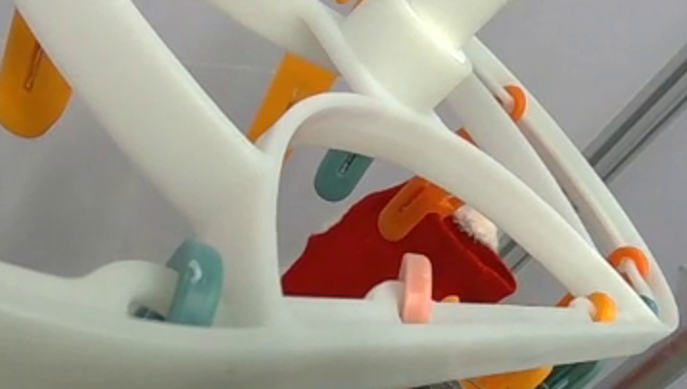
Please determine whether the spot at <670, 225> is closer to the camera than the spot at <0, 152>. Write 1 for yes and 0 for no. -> 0
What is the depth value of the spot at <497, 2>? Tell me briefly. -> About 15.1 cm.
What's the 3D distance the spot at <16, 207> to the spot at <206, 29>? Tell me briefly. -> roughly 17.7 cm
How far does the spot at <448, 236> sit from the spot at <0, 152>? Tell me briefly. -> Around 31.4 cm, point to point.
